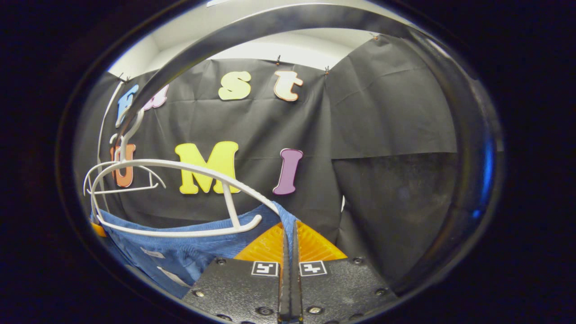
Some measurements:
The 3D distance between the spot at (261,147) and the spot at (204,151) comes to 30 centimeters.
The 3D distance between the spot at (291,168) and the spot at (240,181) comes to 28 centimeters.
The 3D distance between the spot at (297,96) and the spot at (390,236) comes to 102 centimeters.
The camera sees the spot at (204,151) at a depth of 62 centimeters.
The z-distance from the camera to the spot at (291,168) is 78 centimeters.
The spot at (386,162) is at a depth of 53 centimeters.
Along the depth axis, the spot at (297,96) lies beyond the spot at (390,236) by 38 centimeters.
